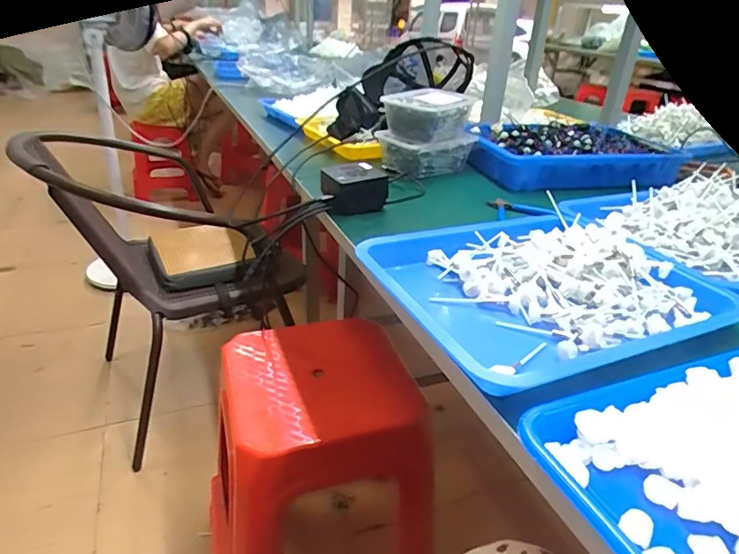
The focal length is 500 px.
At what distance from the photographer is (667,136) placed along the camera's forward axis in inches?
47.52

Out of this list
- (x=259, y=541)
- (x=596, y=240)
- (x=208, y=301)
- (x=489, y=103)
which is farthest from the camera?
(x=208, y=301)

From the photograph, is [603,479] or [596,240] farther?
[596,240]

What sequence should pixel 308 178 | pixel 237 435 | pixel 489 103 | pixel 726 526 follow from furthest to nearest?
1. pixel 489 103
2. pixel 308 178
3. pixel 237 435
4. pixel 726 526

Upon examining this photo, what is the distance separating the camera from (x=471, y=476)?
1276 millimetres

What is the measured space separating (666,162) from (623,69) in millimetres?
334

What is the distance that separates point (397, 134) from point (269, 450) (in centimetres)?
59.3

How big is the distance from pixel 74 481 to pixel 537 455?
1.269 m

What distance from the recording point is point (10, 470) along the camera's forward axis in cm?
119.5

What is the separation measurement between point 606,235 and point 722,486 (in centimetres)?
31.6

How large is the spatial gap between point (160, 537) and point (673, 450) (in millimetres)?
1134

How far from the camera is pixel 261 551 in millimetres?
765

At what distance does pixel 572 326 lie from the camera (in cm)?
45.6

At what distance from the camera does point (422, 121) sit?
85.9 centimetres

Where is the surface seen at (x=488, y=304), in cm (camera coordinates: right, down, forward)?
(12.0, 2.8, 50.0)

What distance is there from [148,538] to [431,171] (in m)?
1.012

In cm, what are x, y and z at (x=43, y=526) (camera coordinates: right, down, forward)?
(-73.5, 56.2, 112.2)

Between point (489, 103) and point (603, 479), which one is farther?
point (489, 103)

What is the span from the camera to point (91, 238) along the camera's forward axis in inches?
36.38

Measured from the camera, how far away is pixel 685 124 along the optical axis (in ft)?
3.943

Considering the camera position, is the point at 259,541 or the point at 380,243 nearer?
the point at 380,243

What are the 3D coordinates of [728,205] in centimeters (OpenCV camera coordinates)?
(46.2, -9.2, 63.9)

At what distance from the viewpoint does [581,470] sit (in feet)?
1.054
